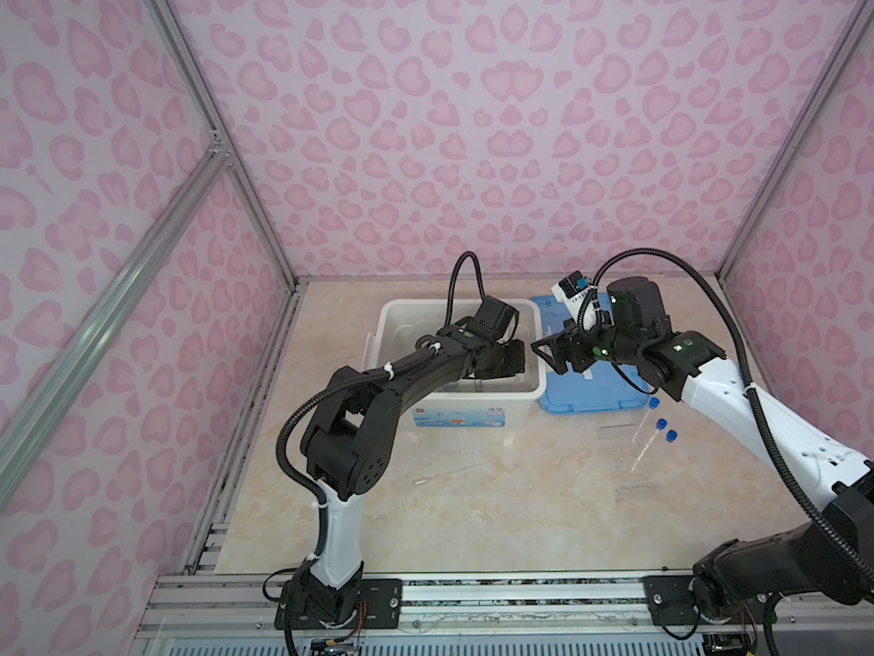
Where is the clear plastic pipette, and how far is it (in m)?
(420, 481), 0.880 m
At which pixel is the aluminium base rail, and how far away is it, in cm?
(214, 608), 76.1 cm
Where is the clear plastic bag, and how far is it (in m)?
(627, 487), 0.843 m
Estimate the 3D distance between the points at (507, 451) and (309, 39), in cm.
86.5
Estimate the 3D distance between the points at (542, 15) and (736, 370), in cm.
68.5
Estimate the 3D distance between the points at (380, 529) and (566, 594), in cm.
34.5
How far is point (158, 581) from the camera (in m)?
0.779
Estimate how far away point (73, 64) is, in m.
0.630
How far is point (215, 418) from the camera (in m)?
0.944
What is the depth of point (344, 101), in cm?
91.1
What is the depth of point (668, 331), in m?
0.616
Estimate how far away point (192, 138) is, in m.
0.882
